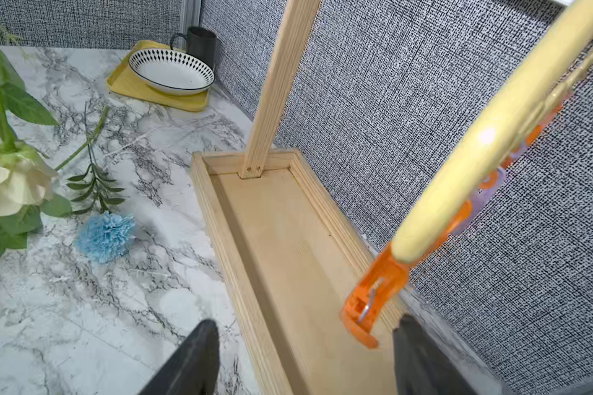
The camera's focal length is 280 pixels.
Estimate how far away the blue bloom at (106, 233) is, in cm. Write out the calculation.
True size ≈ 6.6 cm
Opposite edges: (95, 261), (115, 214)
Apparent size = sqrt((115 - 95)^2 + (261 - 214)^2) = 51 px
Depth = focal length * true size / apparent size = 280 * 6.6 / 51 = 36.2 cm
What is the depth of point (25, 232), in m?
0.379
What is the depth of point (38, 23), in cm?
68.4
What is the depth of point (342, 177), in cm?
65.2
